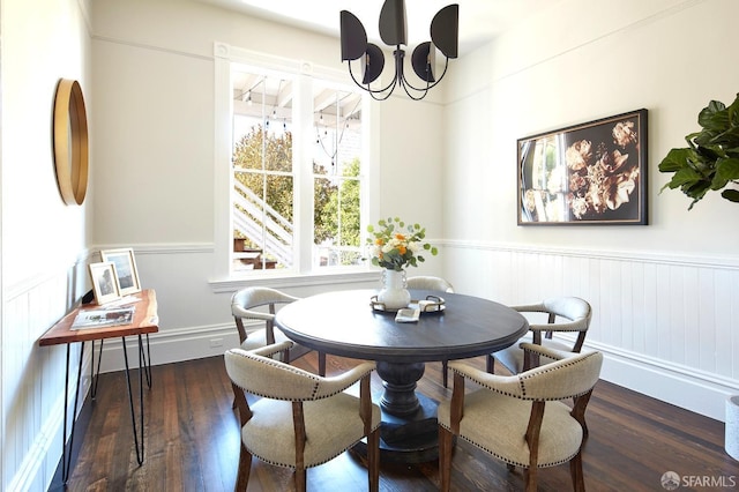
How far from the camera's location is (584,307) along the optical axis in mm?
2338

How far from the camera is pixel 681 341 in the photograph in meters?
2.74

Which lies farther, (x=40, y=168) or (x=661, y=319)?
(x=661, y=319)

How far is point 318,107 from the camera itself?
4.46 metres

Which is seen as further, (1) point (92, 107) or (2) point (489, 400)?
(1) point (92, 107)

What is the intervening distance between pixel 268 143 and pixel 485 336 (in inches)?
124

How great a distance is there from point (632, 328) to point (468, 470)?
6.43ft

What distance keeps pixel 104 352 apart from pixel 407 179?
3539 millimetres

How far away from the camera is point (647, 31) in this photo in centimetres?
288

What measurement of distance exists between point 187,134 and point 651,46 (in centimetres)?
385

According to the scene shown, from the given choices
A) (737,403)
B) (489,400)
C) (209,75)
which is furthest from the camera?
(209,75)

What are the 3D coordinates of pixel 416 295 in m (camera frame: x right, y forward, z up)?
(0.34, 2.82, -0.36)

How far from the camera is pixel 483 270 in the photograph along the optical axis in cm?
441

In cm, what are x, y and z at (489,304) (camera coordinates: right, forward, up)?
(76, 246, -37)

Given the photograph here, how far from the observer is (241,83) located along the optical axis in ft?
13.9

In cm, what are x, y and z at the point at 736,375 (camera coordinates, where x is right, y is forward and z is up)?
(236, 248, -84)

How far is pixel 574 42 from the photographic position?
11.1 feet

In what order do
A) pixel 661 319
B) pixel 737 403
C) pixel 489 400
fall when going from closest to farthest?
pixel 489 400 < pixel 737 403 < pixel 661 319

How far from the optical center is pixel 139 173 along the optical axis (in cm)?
335

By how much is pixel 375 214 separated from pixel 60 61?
10.0ft

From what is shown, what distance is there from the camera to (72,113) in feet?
8.41

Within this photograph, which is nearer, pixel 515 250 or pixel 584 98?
pixel 584 98

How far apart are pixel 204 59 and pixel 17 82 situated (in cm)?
227
